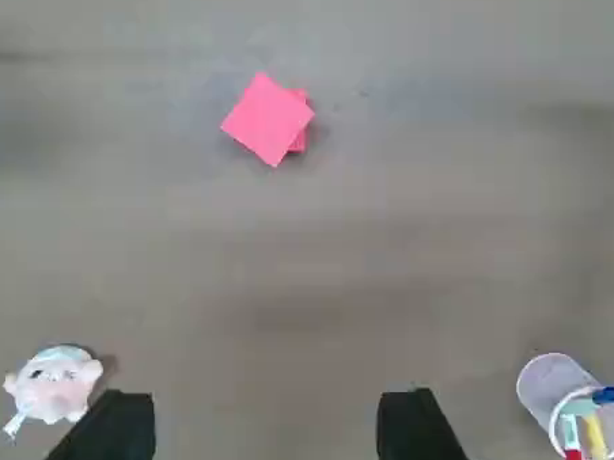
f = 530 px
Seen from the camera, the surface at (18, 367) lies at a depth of 618 millimeters.
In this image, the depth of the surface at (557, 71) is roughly 575 millimeters.
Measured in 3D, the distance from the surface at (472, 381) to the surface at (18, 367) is 546 millimeters.
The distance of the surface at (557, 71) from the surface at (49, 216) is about 587 millimeters.
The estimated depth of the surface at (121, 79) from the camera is 565 millimeters.
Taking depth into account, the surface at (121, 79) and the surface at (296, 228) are 250 millimeters apart.
